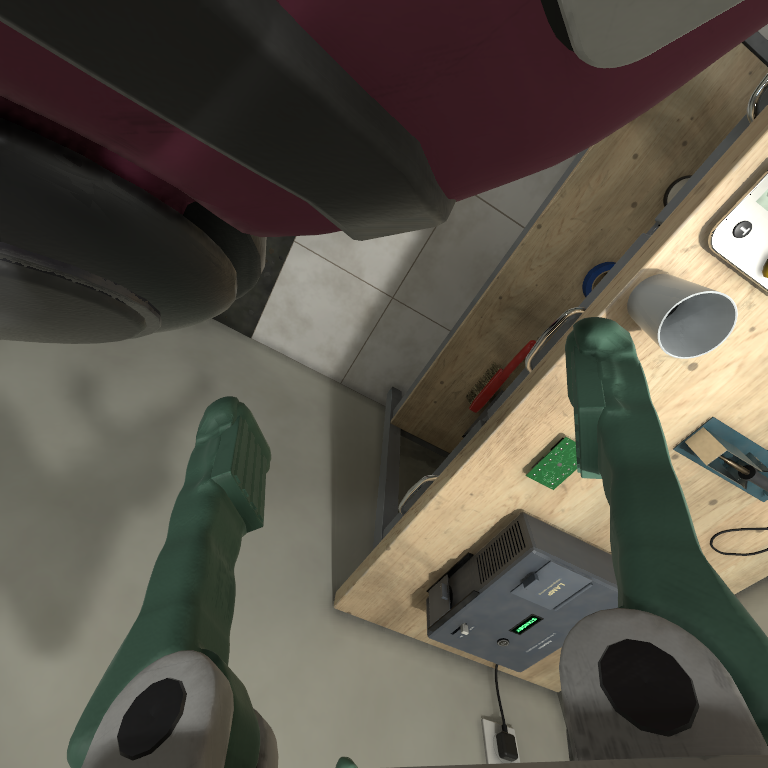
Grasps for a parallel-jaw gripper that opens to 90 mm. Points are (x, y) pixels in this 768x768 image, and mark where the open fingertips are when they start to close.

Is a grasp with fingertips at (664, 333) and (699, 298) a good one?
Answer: No

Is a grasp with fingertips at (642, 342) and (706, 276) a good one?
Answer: Yes

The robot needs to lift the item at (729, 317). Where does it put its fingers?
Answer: [[648, 347], [715, 281]]

